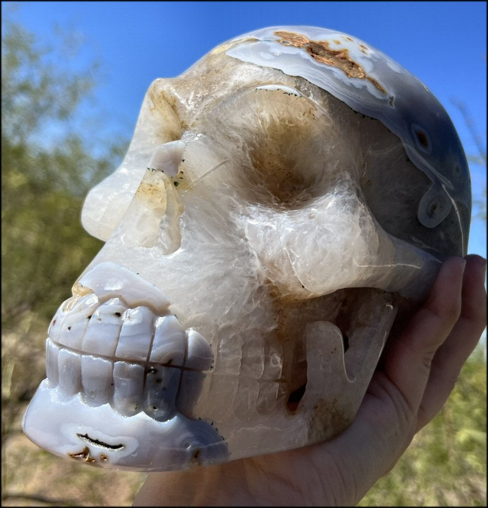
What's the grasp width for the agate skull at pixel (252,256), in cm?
11.2cm.

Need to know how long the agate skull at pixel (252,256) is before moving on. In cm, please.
17.5cm.

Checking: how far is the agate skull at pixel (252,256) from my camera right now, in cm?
23.5cm.

